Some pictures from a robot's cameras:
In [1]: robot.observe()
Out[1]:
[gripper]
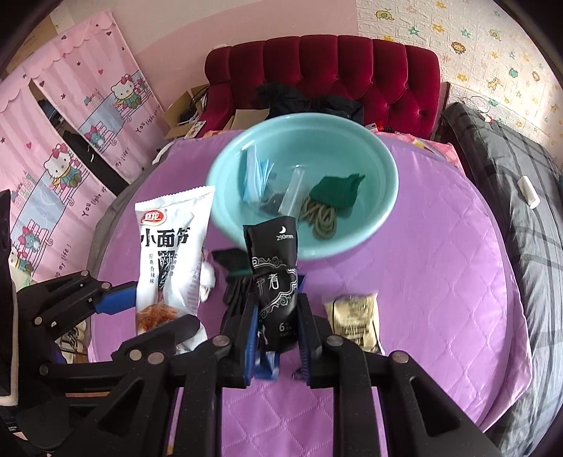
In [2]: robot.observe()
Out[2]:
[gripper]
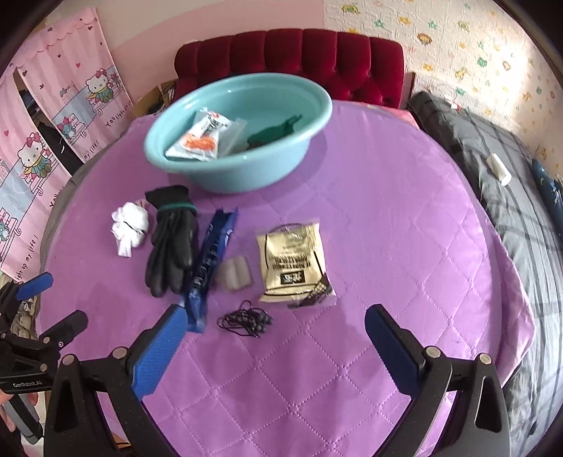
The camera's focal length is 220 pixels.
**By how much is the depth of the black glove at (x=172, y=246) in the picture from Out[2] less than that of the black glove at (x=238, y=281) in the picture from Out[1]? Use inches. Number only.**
2.2

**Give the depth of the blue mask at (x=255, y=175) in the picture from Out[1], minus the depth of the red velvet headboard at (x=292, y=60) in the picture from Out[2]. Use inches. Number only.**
-17.8

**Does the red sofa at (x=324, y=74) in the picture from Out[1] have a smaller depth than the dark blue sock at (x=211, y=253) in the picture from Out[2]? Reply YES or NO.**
NO.

